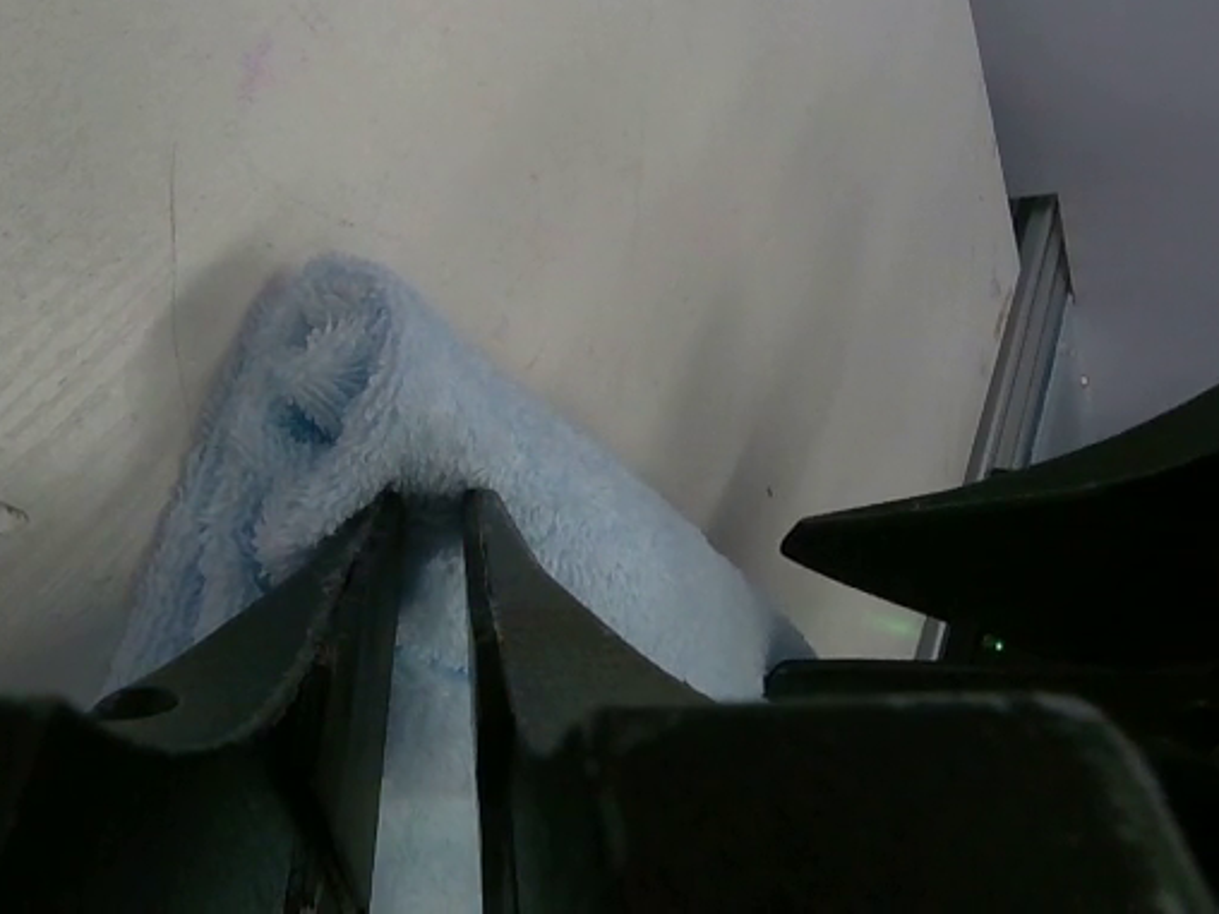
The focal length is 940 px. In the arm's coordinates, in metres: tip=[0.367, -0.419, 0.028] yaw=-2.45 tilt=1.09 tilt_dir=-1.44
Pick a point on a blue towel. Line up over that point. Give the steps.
Blue towel: pixel (349, 397)
Where the gripper would land: (431, 500)
Gap right in the picture ≈ -0.018 m
Gap up in the picture ≈ 0.016 m
Picture right, in the arm's axes = (cos(yaw), sin(yaw)) = (cos(-2.45), sin(-2.45)) = (-0.770, -0.638)
Picture up, in the arm's axes = (-sin(yaw), cos(yaw)) = (0.638, -0.770)
Move = gap right × picture right + gap up × picture up = -0.018 × (-0.770, -0.638) + 0.016 × (0.638, -0.770) = (0.024, -0.001) m
Goal = tip + move = (0.367, -0.419) + (0.024, -0.001) = (0.391, -0.420) m
Distance to move = √(0.024² + (-0.001)²) = 0.024 m
Lined up before moving (within 0.02 m)? 0.024 ≥ 0.02, so no
